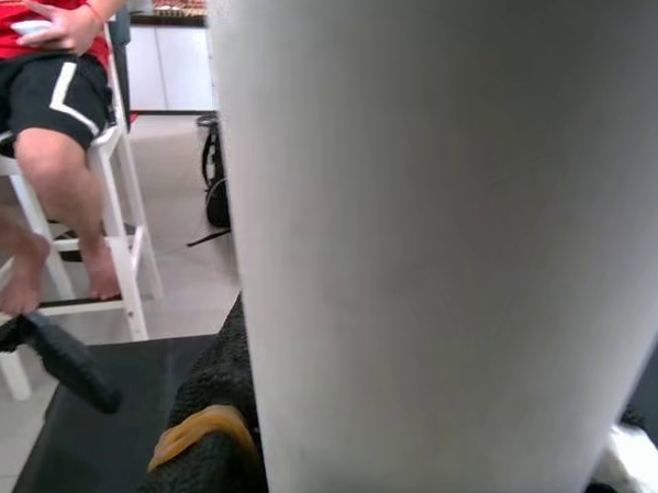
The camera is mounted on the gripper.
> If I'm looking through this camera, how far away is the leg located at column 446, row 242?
~1.7 in
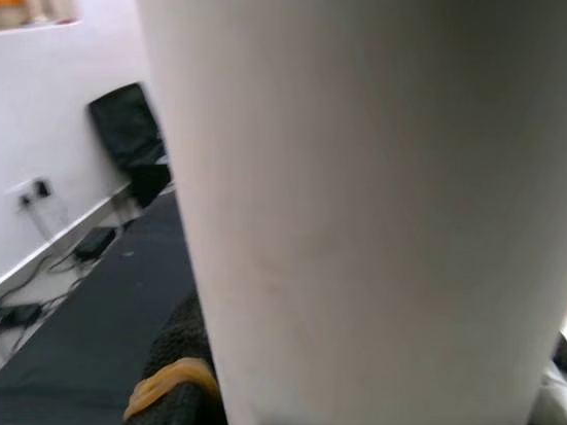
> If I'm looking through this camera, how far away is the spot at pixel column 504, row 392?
~2.2 in
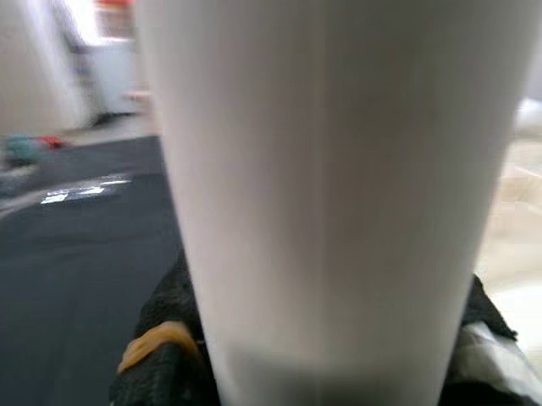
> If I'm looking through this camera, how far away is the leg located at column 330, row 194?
~1.8 in
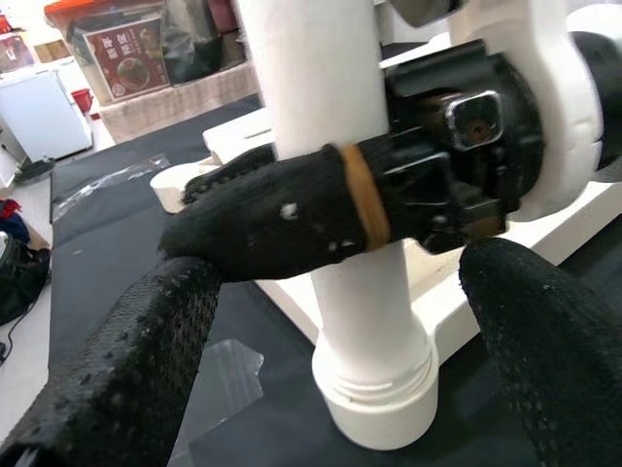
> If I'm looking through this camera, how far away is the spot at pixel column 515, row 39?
~4.0 in
